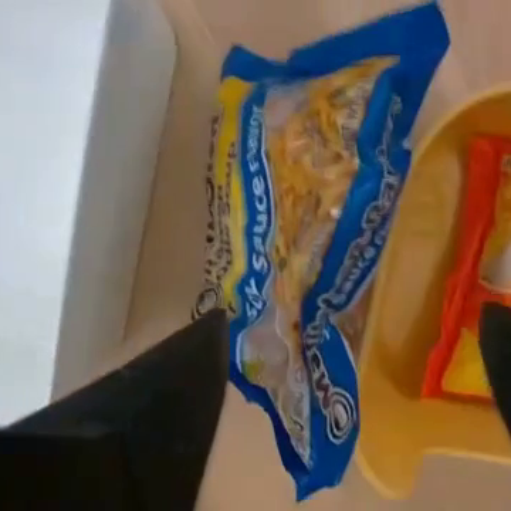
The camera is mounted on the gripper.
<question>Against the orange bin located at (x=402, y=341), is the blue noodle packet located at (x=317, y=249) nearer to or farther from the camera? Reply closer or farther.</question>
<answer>closer</answer>
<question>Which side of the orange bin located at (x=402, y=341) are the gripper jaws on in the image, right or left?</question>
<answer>left</answer>
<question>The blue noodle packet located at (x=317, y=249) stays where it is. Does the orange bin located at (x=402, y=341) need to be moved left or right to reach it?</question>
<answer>left</answer>
